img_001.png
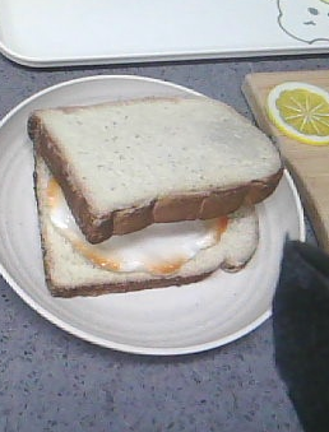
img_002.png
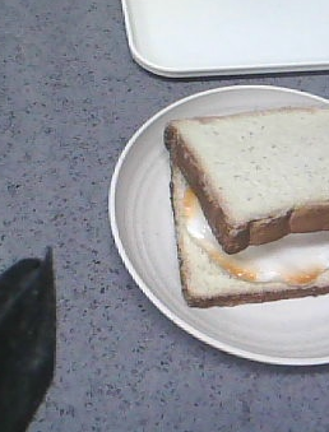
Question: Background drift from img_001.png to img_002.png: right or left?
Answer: right

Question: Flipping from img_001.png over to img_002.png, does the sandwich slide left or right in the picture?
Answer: right

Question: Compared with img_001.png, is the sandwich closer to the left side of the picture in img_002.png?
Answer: no

